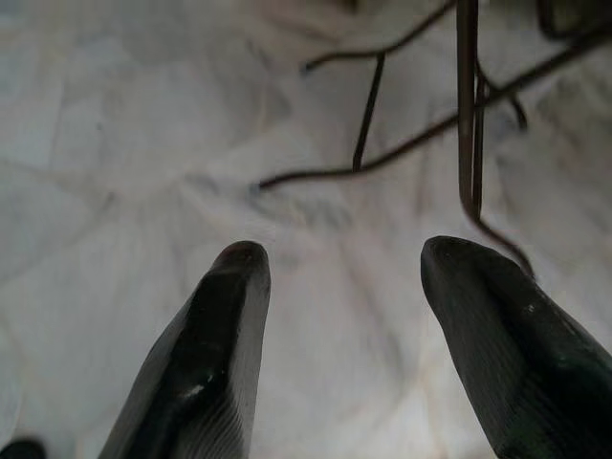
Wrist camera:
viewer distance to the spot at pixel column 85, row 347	0.687 meters
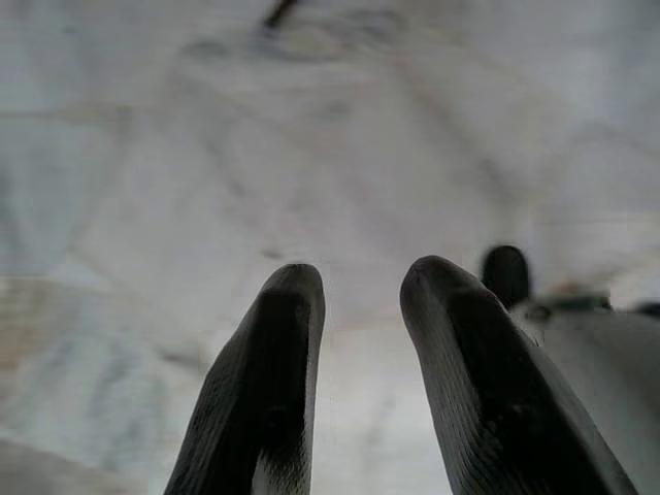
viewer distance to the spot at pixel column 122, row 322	0.803 meters
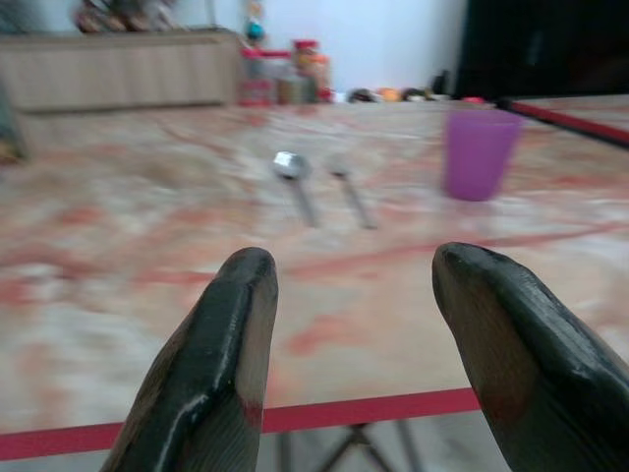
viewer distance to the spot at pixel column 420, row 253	0.306 meters
